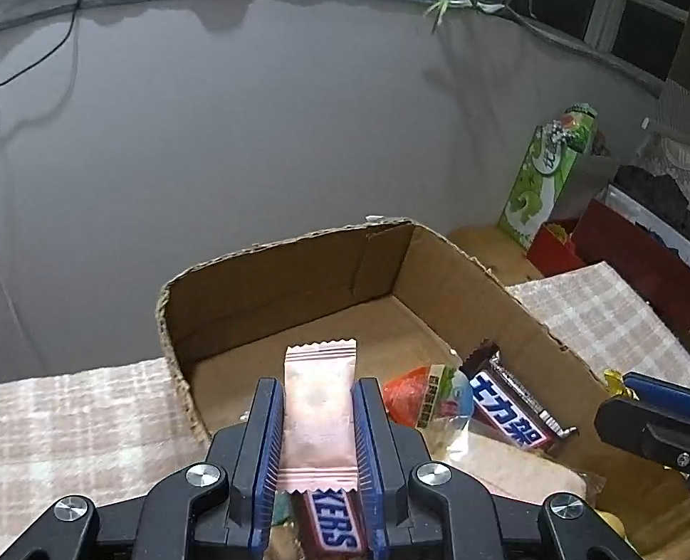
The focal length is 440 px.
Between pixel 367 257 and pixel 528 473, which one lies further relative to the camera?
pixel 367 257

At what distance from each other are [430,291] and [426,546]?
209 mm

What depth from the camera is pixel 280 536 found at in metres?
0.164

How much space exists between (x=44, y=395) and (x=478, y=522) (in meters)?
0.222

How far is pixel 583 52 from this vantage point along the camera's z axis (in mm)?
686

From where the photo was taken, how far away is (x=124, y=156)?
497 millimetres

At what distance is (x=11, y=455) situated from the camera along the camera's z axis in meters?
0.156

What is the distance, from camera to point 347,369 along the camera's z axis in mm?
122

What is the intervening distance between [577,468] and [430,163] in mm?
605

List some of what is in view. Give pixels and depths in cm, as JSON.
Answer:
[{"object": "cardboard box", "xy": [255, 297], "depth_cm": 22.5}, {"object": "pink candy packet", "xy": [320, 418], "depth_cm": 11.0}]

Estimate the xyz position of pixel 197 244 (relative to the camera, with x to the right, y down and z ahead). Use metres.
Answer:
(-0.221, -0.054, 0.631)

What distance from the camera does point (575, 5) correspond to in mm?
1446

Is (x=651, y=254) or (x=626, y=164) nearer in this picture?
(x=651, y=254)

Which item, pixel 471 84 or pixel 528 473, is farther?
pixel 471 84

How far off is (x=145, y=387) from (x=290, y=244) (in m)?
0.108

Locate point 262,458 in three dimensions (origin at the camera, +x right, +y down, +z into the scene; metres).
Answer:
(-0.017, 0.038, 0.086)

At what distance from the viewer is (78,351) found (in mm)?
658

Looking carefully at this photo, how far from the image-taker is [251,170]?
592 millimetres
